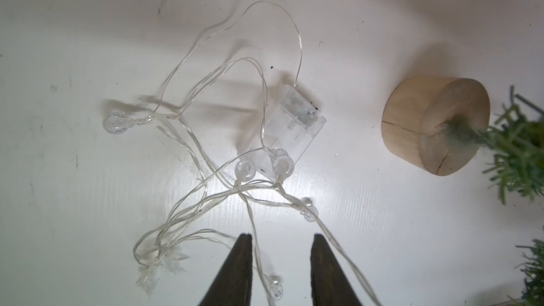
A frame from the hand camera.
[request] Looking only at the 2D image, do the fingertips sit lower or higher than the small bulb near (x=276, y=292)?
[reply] higher
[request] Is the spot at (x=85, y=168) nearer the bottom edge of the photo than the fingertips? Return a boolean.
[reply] false
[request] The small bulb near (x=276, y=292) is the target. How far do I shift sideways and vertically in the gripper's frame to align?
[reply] left by 0.3 in, then down by 7.8 in
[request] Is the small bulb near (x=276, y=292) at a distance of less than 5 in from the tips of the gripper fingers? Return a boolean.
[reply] false
